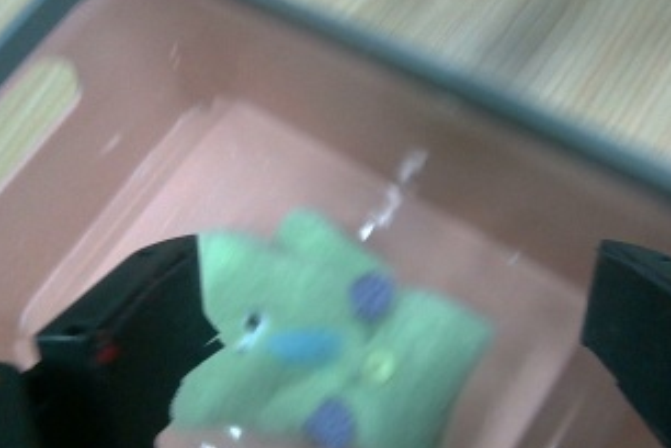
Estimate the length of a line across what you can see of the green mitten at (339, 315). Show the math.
Physical span ≈ 7.1 cm
Endpoints: (314, 442), (354, 241)
Span in the image = √((354 - 314)² + (442 - 241)²) = 205 px
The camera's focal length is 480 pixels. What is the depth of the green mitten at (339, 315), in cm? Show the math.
Depth = focal length · physical span / span in the image = 480 · 7.1 / 205 = 16.6 cm
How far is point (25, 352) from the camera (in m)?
0.23
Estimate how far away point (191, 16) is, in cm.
19.2
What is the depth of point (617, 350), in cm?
8.7
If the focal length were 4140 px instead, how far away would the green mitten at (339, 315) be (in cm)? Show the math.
Depth = focal length · physical span / span in the image = 4140 · 7.1 / 205 = 143.4 cm
